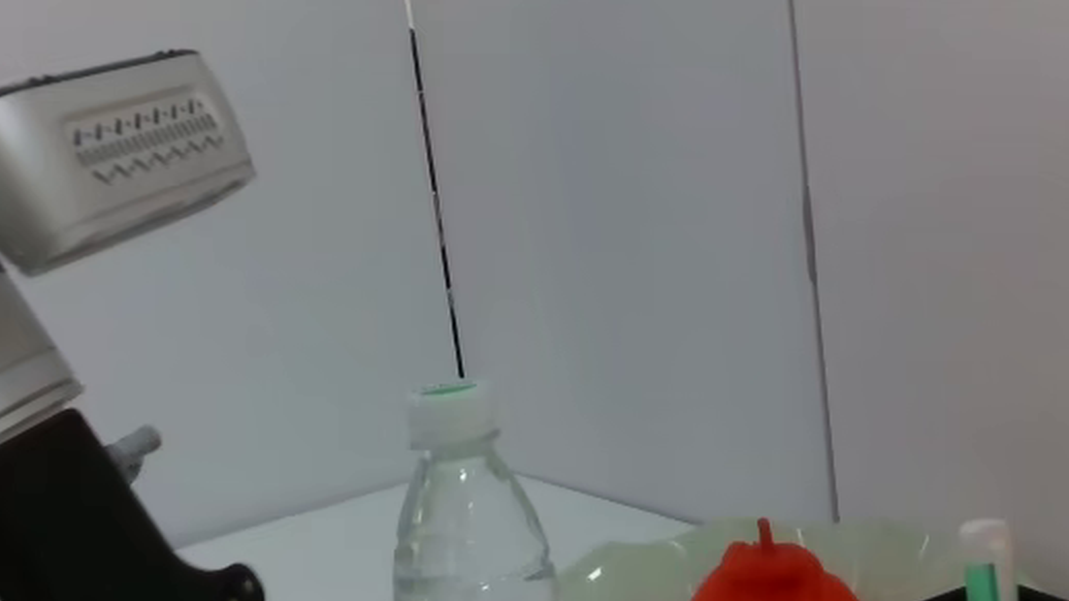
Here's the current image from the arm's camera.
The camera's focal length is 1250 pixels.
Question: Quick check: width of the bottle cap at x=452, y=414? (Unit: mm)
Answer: ~29 millimeters

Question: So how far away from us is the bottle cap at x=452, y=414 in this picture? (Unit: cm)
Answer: ~43.1 centimeters

